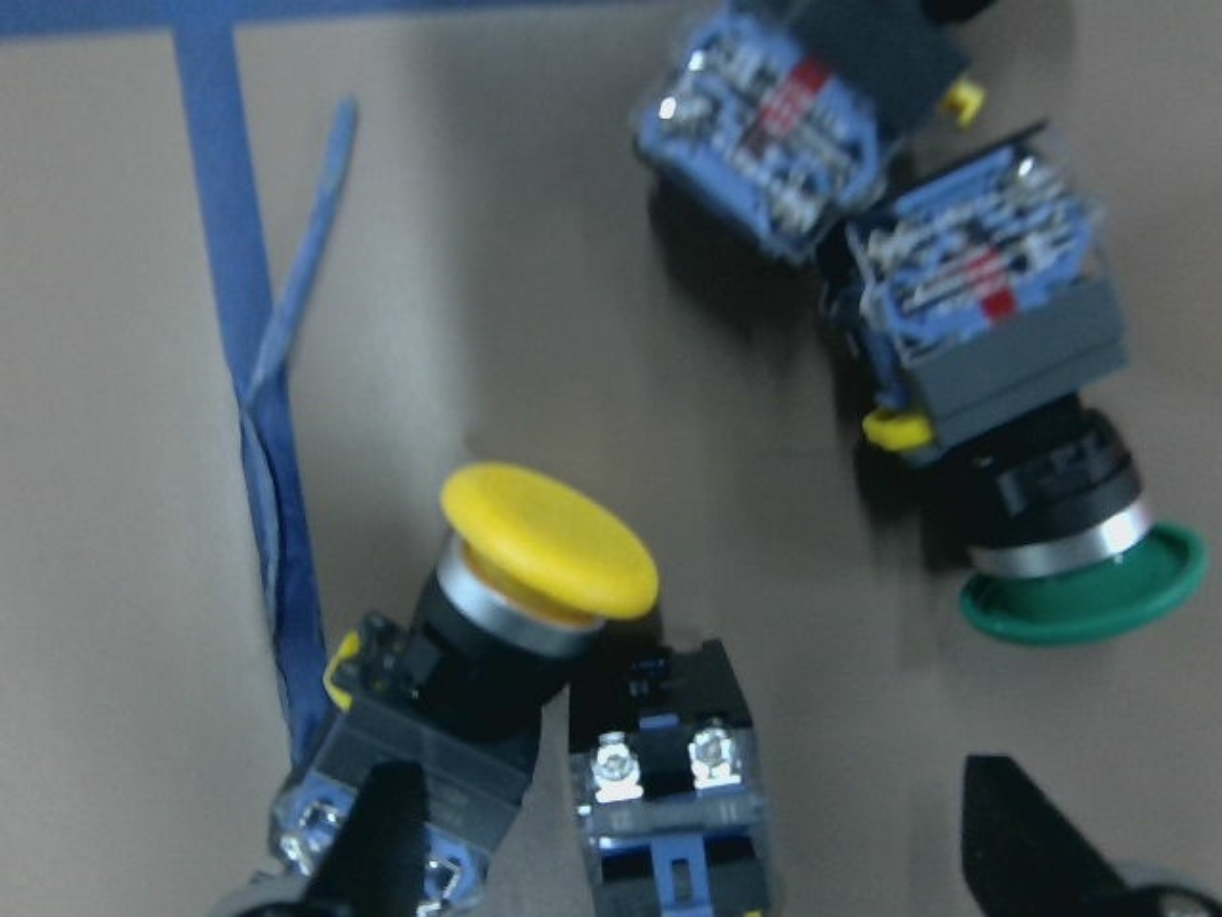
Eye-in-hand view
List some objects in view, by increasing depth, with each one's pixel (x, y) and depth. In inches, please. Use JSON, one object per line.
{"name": "blue electrical switch block", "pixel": [785, 121], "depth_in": 4.9}
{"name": "blue electrical switch block", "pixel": [976, 297], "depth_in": 5.2}
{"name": "yellow push button switch", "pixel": [535, 539], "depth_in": 5.4}
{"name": "green push button switch", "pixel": [1137, 587], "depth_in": 5.5}
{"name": "blue electrical switch block", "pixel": [665, 767], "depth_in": 5.5}

